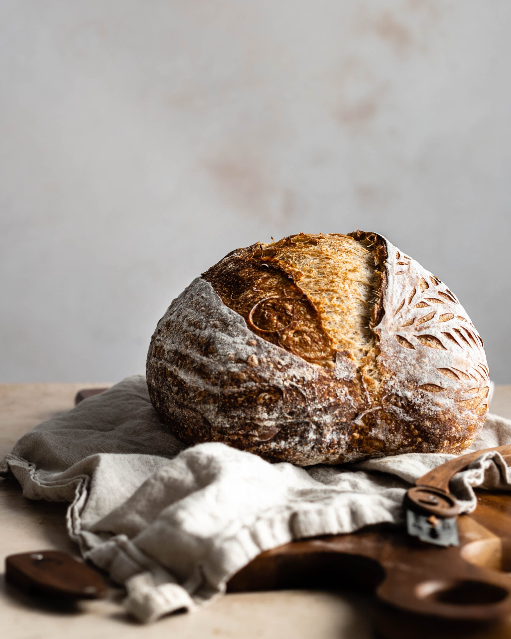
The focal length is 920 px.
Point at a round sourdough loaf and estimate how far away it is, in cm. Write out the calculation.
Location: (320, 353)
Opposite edges: (149, 348), (484, 361)
Size in pixels = √((484 − 149)² + (361 − 348)²) = 335 px
Actual size ≈ 22.0 cm
Distance from the camera = focal length × actual size / size in pixels = 920 × 22.0 / 335 = 60.4 cm
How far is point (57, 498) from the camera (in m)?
0.576
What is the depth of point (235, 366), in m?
0.589
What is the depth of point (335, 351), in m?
0.597
